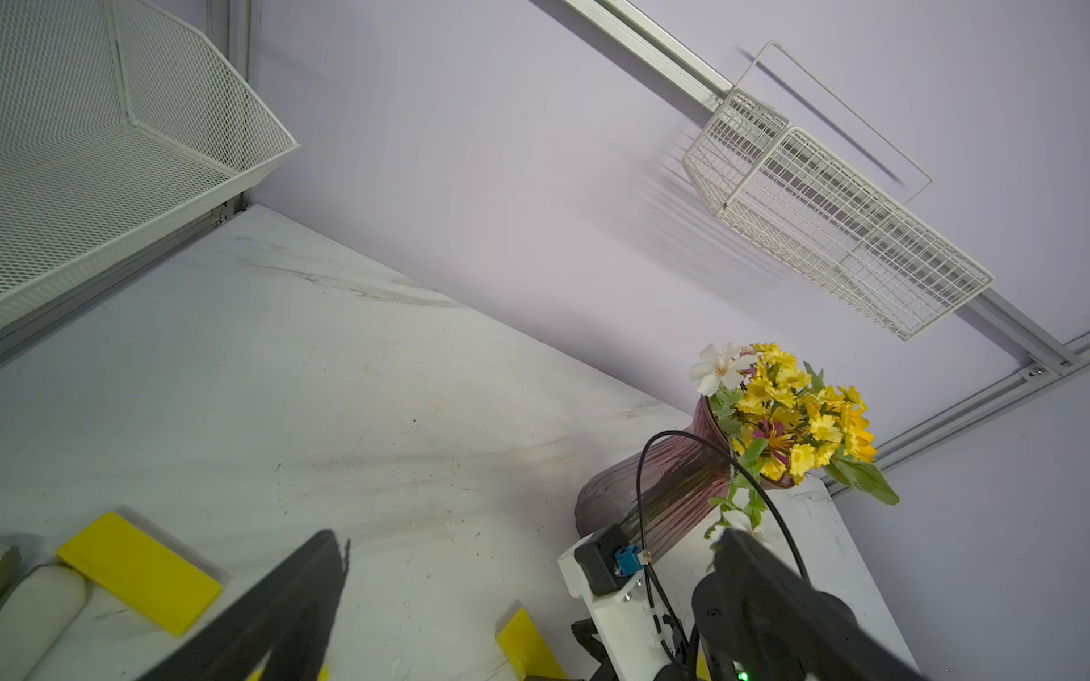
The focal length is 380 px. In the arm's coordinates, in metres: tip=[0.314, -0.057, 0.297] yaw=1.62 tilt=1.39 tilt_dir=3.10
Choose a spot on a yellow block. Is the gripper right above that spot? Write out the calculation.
Yellow block: pixel (111, 551)
Spot straight below the gripper: below the image
Offset right in the image: about -0.172 m
Offset up in the image: about 0.072 m
Image right, in the arm's axes = (cos(yaw), sin(yaw)) = (cos(1.62), sin(1.62)) = (-0.049, 0.999)
Image up, in the arm's axes = (-sin(yaw), cos(yaw)) = (-0.999, -0.049)
Move = offset right * image right + offset up * image up = -0.172 * (-0.049, 0.999) + 0.072 * (-0.999, -0.049) = (-0.063, -0.175) m
Goal = tip + move = (0.314, -0.057) + (-0.063, -0.175) = (0.251, -0.232) m
Length of the move = sqrt((-0.063)^2 + (-0.175)^2) = 0.186 m
Lined up (within 0.02 m)? 0.186 >= 0.02, so no
